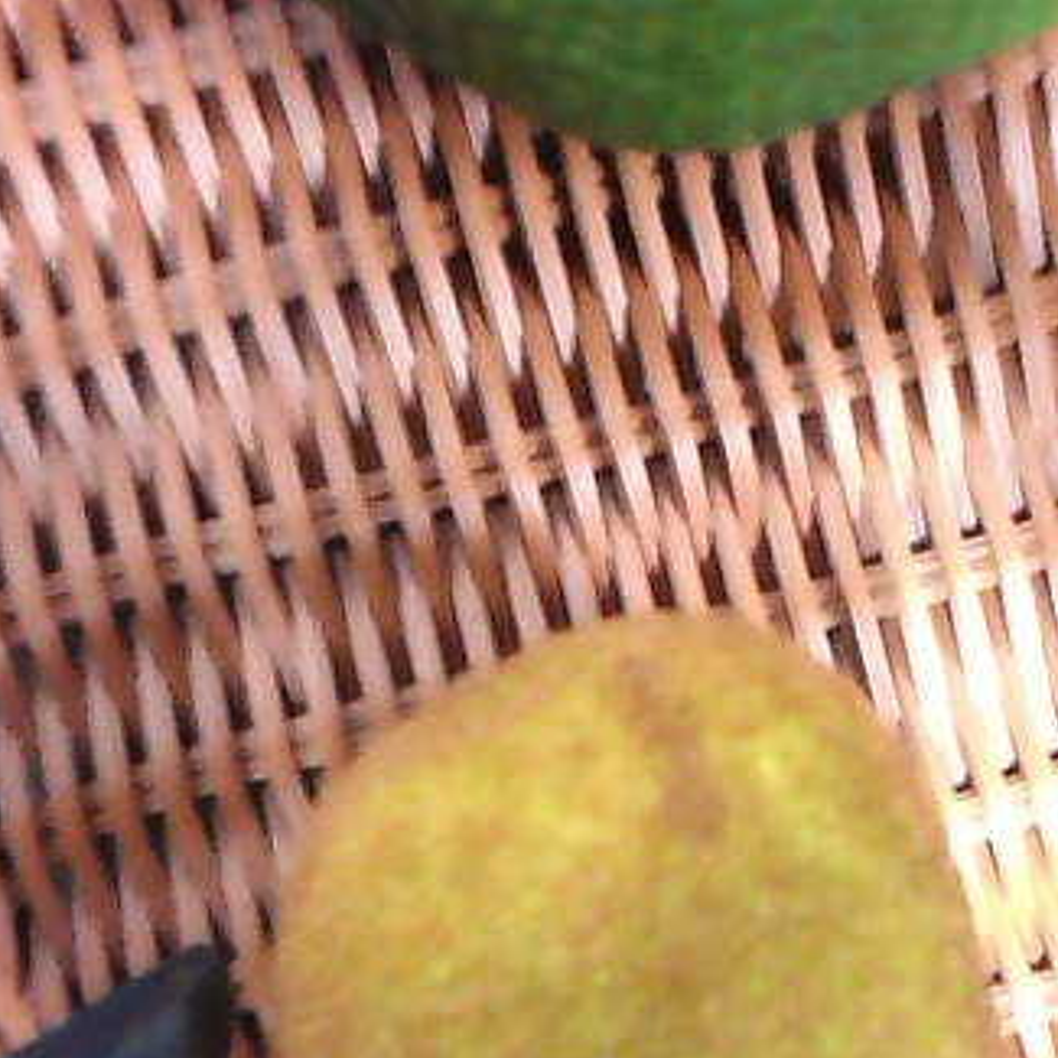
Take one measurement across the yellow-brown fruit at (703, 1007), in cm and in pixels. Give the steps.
Physical size ~ 5.5 cm
Edges: (262, 1007), (991, 1007)
Size in pixels = 991 - 262 = 729 px
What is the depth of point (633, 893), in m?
0.10
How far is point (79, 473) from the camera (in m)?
0.15
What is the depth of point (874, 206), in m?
0.15
